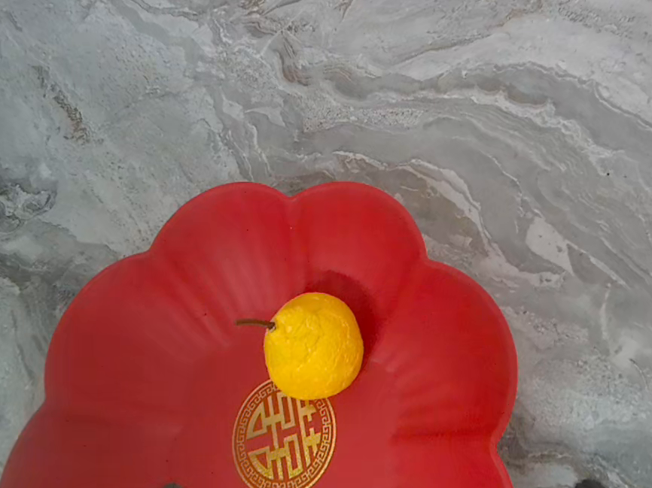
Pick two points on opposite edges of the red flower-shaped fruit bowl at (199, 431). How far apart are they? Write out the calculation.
Actual size ~ 23.8 cm
Opposite edges: (22, 433), (503, 430)
Size in pixels = sqrt((503 - 22)**2 + (433 - 430)**2) = 481 px
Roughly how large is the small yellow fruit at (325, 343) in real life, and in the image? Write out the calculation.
Actual size ~ 5.0 cm
Opposite edges: (264, 352), (362, 338)
Size in pixels = sqrt((362 - 264)**2 + (352 - 338)**2) = 99 px
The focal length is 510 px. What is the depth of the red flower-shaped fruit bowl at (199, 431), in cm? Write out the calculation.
Depth = focal length * actual size / size in pixels = 510 * 23.8 / 481 = 25.2 cm
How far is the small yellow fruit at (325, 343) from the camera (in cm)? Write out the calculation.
Depth = focal length * actual size / size in pixels = 510 * 5.0 / 99 = 25.8 cm
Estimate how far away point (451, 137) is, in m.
0.35
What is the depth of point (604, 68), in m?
0.35
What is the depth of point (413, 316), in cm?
26.8
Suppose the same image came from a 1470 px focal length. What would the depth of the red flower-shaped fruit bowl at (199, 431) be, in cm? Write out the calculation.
Depth = focal length * actual size / size in pixels = 1470 * 23.8 / 481 = 72.7 cm
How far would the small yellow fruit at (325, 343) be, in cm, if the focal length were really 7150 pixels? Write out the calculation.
Depth = focal length * actual size / size in pixels = 7150 * 5.0 / 99 = 361.1 cm
